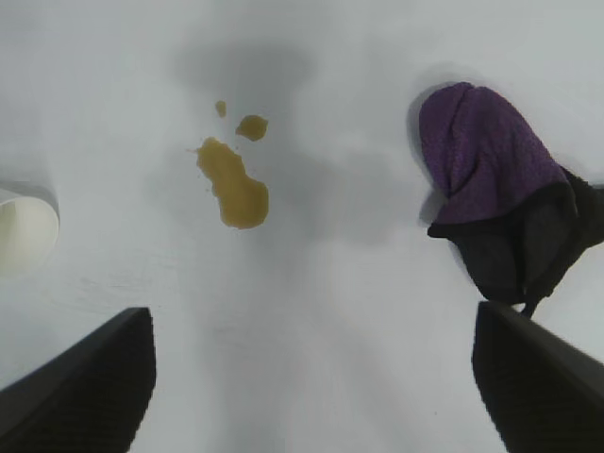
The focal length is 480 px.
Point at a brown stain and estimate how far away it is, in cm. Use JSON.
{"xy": [233, 184], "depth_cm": 35.0}
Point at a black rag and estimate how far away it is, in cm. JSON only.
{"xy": [505, 202], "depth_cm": 25.4}
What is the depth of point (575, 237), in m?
0.241
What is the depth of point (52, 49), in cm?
41.4
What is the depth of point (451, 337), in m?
0.294
